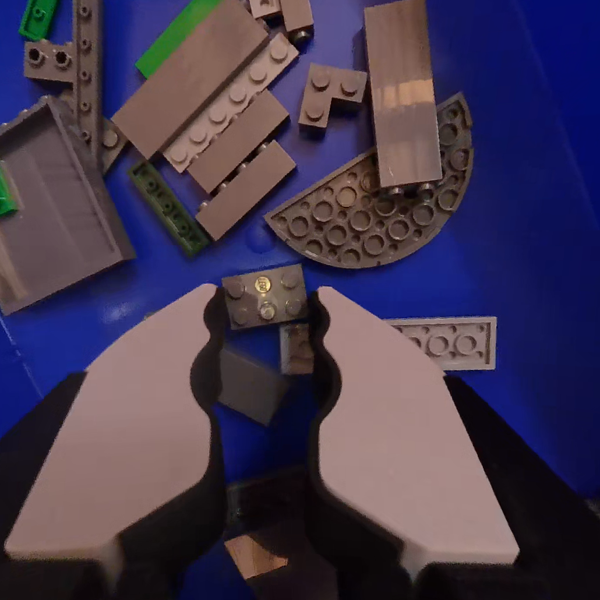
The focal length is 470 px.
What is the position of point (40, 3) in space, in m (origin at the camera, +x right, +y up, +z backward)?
(-0.076, 0.085, -0.136)

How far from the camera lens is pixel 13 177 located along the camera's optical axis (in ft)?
0.459

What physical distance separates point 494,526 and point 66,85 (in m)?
0.154

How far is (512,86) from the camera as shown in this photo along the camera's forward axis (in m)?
0.138

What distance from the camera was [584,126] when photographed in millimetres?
132

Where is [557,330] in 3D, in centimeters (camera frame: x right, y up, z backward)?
(7.6, -1.0, -14.5)

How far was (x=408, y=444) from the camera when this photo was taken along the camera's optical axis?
0.258 feet

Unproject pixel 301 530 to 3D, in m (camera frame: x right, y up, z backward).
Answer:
(0.000, -0.076, -0.150)

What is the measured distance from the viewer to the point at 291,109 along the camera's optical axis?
140 mm

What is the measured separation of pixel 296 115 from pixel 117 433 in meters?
0.103

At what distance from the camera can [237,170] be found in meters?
0.140

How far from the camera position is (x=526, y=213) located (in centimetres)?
14.2

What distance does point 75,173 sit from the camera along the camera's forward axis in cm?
13.8

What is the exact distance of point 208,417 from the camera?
0.081m
